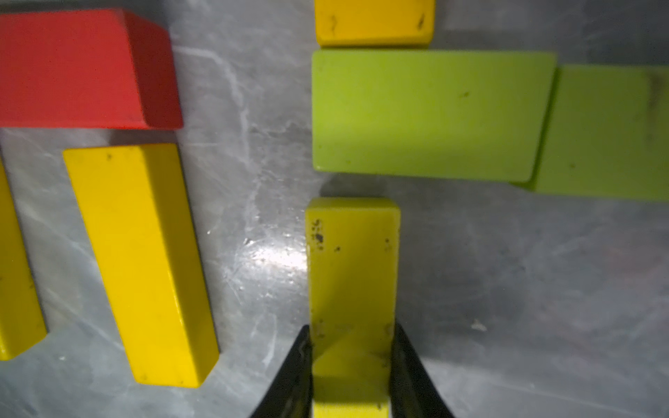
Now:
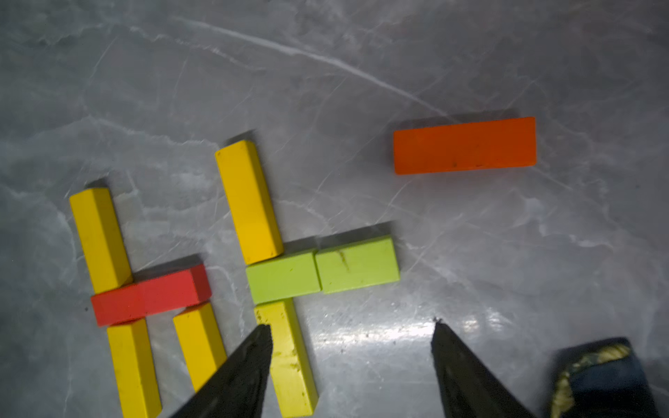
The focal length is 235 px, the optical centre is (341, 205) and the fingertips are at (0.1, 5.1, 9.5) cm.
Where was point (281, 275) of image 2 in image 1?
[429, 99]
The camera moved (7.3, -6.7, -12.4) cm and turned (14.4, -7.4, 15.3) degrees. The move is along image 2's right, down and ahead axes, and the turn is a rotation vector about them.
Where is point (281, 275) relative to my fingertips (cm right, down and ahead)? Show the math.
In image 1: (429, 99)
Lens distortion: small
Without the rotation = (429, 99) rotated by (-14.4, 7.4, -15.3) degrees = (433, 138)
Parallax in x = 433 - 281 = 152 px
Pixels from centre = 433 - 341 = 92 px
Depth = (focal length · move right - pixels from centre · move ahead) / parallax = (235 · 7.3 - 92 · (-12.4)) / 152 = (1715.5 - (-1140.8)) / 152 = 2856.3 / 152 = 18.8 cm
Right of the camera ≈ -4.8 cm
Down from the camera ≈ 5.2 cm
From the fingertips = (right, down, depth) - fingertips = (-4.8, 5.2, 18.8) - (0.1, 5.1, 9.5) = (-4.9, 0.1, 9.3) cm
Between the fingers? no
